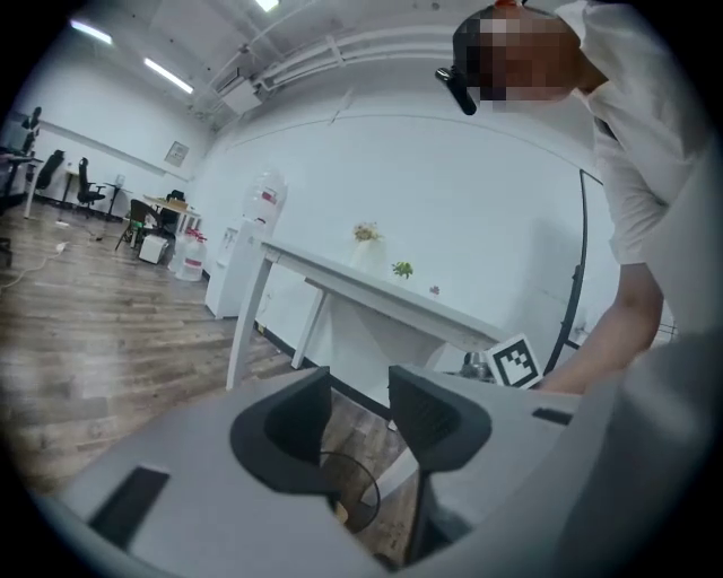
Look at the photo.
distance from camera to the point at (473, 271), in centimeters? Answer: 84.8 centimeters
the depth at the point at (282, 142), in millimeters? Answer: 1603 millimeters
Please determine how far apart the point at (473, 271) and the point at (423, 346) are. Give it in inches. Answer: 20.1 inches
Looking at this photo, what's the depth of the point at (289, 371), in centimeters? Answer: 104.1 centimeters
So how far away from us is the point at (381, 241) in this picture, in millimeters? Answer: 1056 millimeters
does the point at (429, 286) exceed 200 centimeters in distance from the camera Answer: no
